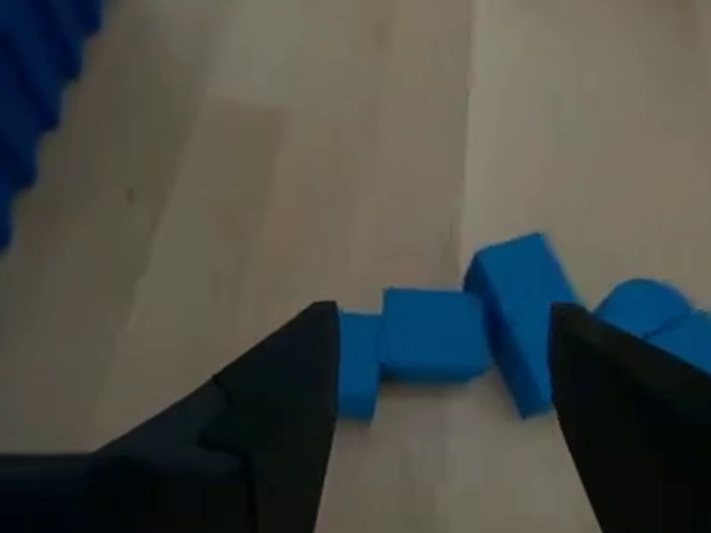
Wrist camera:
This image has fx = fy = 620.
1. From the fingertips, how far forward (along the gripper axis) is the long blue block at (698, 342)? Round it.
about 0.09 meters
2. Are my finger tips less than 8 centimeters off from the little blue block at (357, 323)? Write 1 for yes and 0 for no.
0
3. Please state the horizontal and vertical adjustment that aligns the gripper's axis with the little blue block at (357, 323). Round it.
left 0.02 meters, down 0.05 meters
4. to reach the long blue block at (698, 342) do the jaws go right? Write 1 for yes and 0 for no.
1
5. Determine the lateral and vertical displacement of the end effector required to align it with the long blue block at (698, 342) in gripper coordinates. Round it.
right 0.10 meters, down 0.06 meters
